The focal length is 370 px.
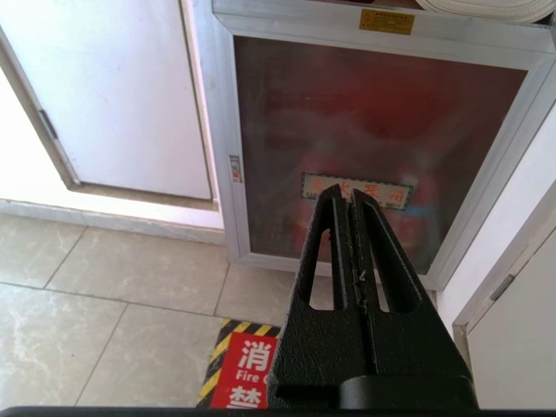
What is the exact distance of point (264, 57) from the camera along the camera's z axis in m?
0.742

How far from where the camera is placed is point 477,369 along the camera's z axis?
894mm

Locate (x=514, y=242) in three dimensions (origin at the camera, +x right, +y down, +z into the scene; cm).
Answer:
(49.6, 7.1, 74.5)

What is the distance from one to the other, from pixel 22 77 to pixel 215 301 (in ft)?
2.934

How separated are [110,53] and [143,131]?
0.244m

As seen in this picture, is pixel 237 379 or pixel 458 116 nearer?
pixel 458 116

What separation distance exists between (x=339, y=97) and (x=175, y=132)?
0.622 meters

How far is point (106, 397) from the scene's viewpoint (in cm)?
113.7

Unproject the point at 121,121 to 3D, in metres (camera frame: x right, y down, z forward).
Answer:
(-0.478, -0.269, 1.217)

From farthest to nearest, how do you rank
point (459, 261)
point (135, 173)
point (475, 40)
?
point (135, 173) → point (459, 261) → point (475, 40)

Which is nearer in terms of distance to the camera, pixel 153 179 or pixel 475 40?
pixel 475 40

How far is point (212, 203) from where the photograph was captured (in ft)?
4.603

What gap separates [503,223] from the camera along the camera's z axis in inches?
32.11

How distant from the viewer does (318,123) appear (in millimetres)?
825

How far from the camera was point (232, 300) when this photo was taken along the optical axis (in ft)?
4.386

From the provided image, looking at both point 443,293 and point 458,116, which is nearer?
point 458,116

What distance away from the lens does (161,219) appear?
4.877ft

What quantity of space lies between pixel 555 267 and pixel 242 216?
759mm

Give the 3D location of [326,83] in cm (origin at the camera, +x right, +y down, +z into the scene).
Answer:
(10.0, -25.1, 75.2)

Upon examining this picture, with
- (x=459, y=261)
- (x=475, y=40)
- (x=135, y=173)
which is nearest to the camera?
(x=475, y=40)

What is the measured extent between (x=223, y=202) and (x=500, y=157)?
0.700m

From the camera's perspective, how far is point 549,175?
0.652 meters

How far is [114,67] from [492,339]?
1.201 m
